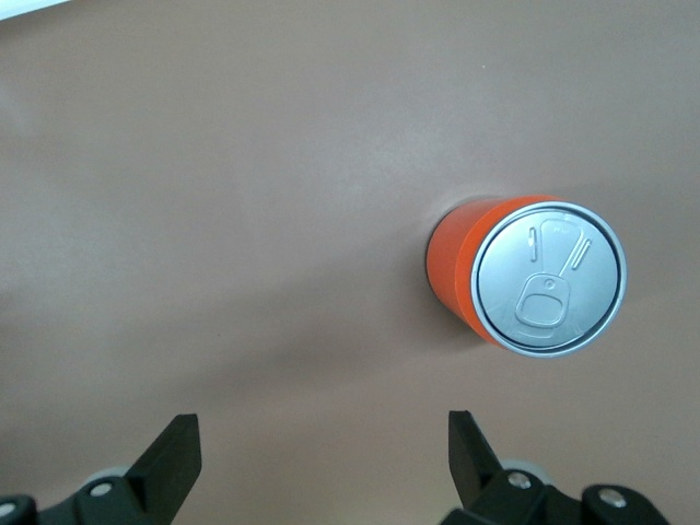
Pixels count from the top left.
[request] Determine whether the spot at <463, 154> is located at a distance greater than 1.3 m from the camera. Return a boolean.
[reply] false
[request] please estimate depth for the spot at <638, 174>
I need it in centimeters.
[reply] 62.0
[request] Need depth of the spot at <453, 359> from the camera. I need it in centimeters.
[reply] 65.9
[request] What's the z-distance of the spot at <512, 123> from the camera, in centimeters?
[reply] 60.9
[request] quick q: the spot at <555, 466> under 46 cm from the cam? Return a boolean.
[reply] false
